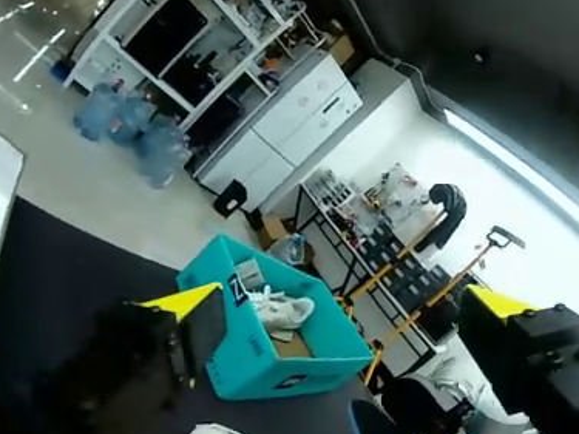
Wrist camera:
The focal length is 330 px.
Of the spot at [437, 128] and the spot at [235, 40], the shallower in depth is the spot at [235, 40].
The spot at [244, 152] has a depth from the camera of 3.4 metres.
The range from the camera to the spot at [230, 181] is 3.6 metres.
The camera is separated from the spot at [306, 362] by 0.5 metres.
Relative to the camera, the spot at [274, 33] sits at a depth of 2.7 metres.
